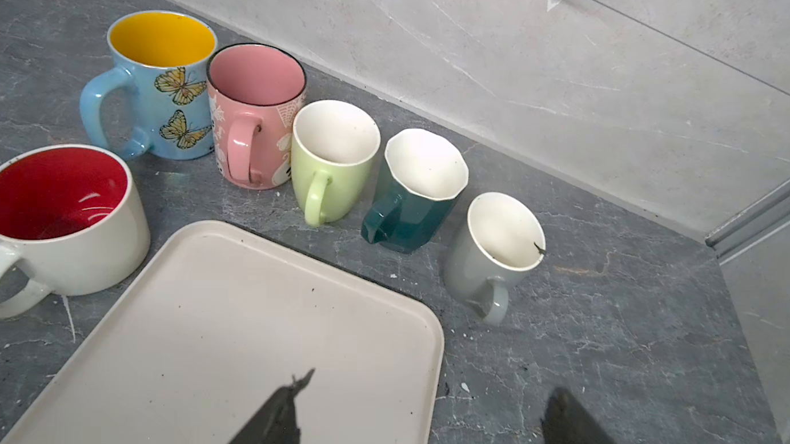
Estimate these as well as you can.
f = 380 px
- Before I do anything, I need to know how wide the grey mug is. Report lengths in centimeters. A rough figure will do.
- 7 cm
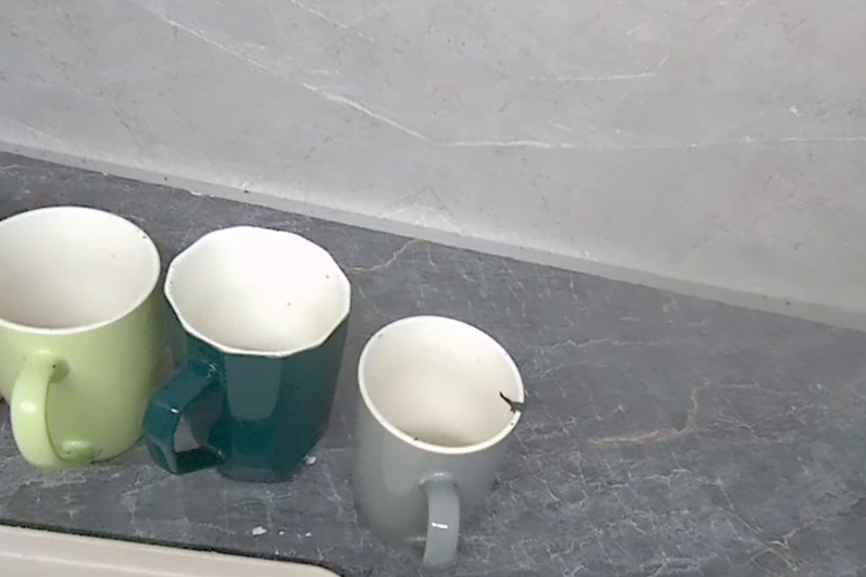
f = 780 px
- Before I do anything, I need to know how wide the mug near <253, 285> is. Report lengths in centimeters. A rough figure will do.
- 7 cm
